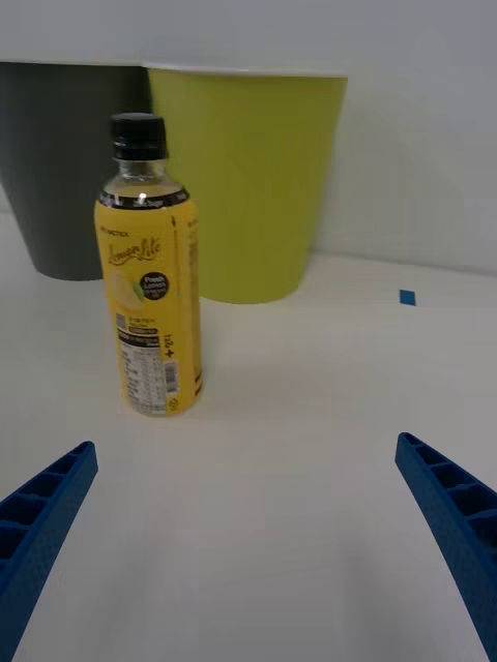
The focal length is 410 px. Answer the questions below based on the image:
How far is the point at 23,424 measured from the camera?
11.90 inches

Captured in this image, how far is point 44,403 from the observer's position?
32.1cm

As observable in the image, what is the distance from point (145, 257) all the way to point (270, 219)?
0.200m

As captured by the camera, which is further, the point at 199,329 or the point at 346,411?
the point at 346,411

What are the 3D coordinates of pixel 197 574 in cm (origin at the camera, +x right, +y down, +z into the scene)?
(-2.6, 13.1, 21.9)

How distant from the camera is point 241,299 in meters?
0.459

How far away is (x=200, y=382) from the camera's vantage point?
32.6cm

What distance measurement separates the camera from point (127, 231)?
229mm

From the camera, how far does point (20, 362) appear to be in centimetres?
36.3

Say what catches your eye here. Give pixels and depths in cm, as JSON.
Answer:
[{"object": "small yellow PET bottle", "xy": [150, 276], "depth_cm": 24.5}, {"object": "light green bin", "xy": [250, 180], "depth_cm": 37.5}]

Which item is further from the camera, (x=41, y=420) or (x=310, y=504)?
(x=41, y=420)

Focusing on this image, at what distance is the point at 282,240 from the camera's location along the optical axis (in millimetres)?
428

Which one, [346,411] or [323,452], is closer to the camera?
[323,452]

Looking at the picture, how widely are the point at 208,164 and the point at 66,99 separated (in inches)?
5.69

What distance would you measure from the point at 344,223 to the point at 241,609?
486mm

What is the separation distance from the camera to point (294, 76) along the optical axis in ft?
1.057

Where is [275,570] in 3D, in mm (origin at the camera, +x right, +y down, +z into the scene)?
(17, 131, 223)

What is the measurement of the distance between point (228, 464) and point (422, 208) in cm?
43.4
